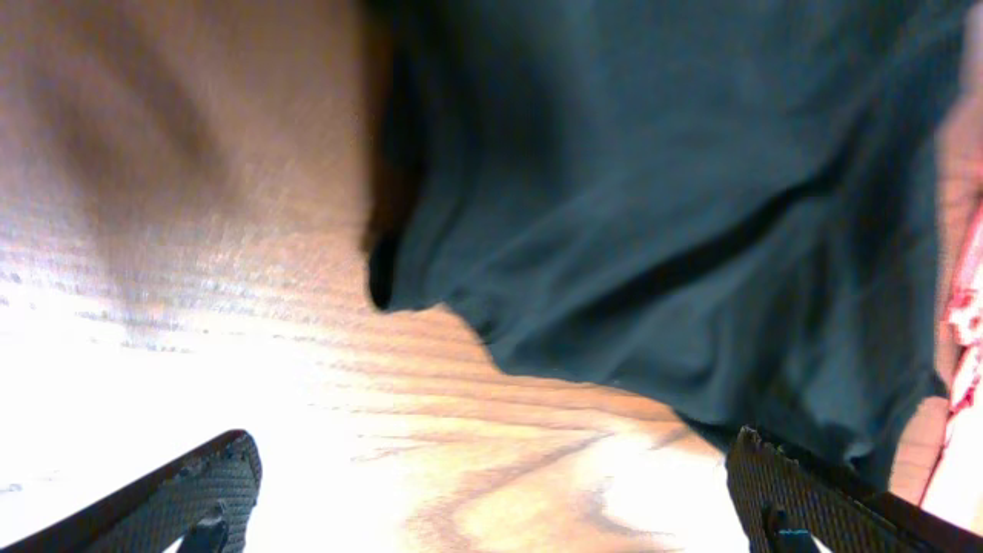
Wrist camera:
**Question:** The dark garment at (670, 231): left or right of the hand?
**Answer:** right

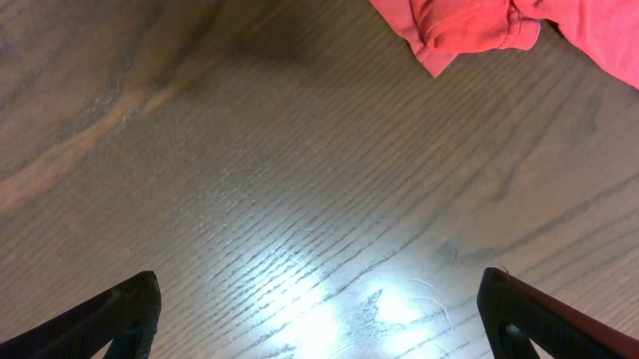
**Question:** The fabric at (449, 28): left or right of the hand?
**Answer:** right

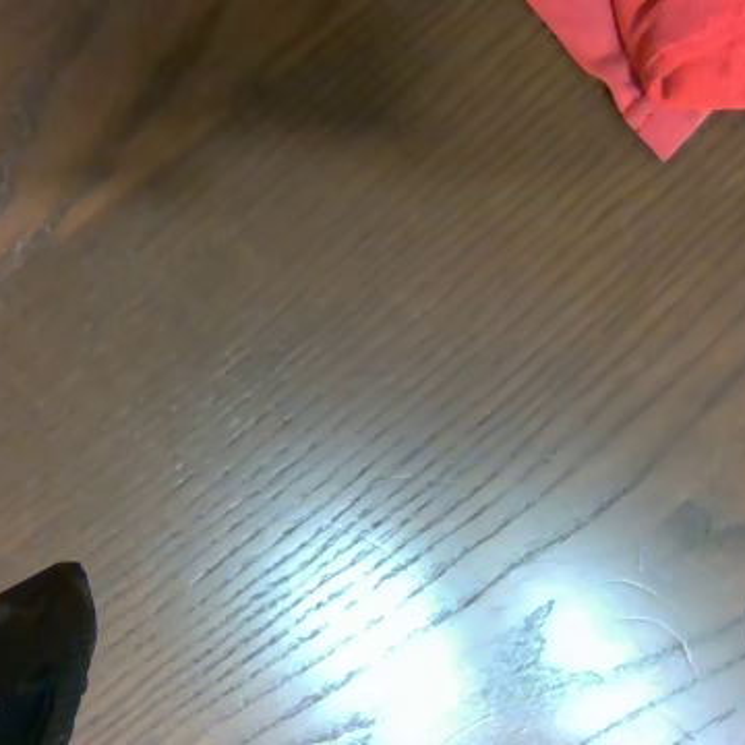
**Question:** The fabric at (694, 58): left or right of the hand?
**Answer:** right

